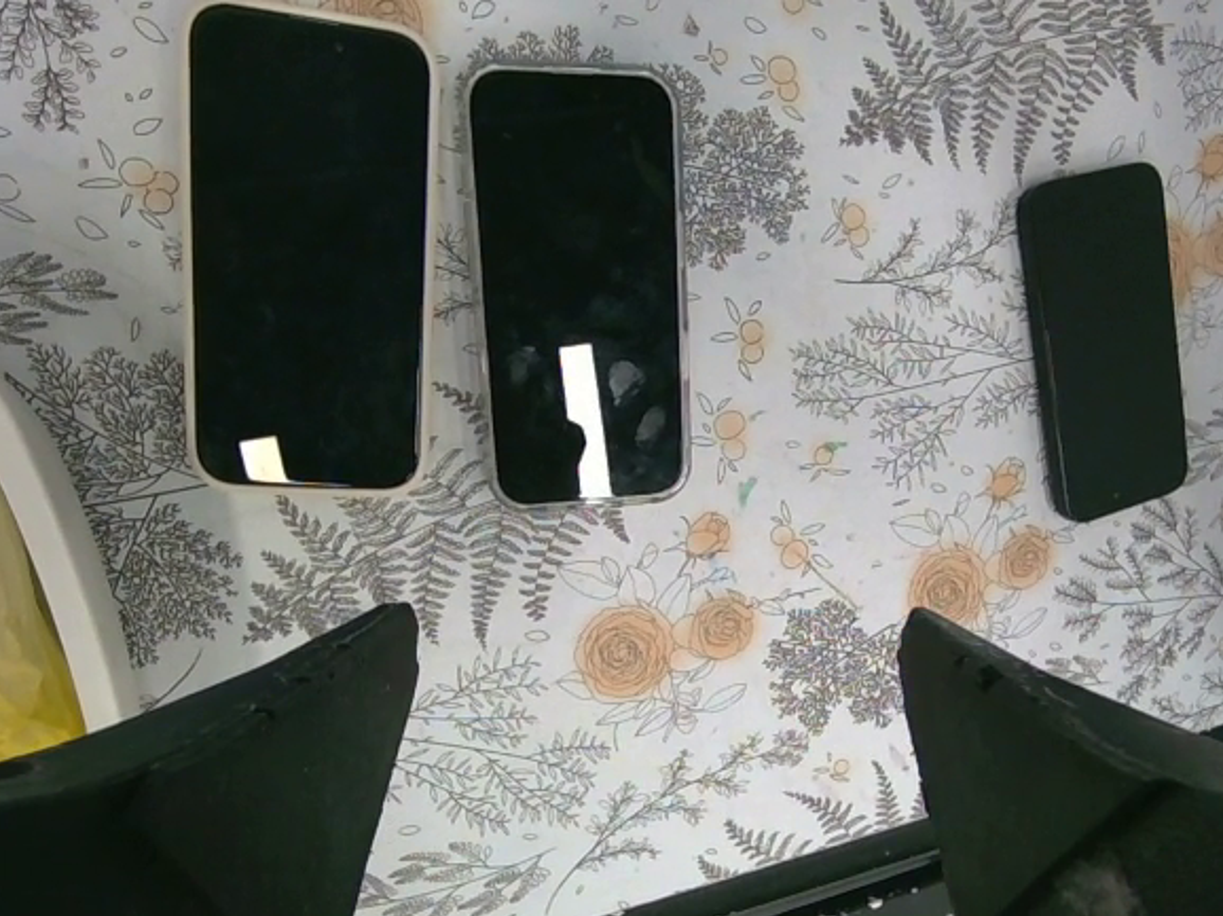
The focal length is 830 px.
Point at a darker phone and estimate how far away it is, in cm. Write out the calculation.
Location: (1105, 339)
Edge pixels: (1085, 172), (1123, 509)
Apparent size = sqrt((1123 - 1085)**2 + (509 - 172)**2) = 339 px
Real size ~ 14.7 cm
Depth = focal length * real size / apparent size = 830 * 14.7 / 339 = 36.0 cm
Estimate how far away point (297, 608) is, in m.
0.29
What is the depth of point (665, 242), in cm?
29.2
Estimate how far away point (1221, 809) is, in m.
0.06
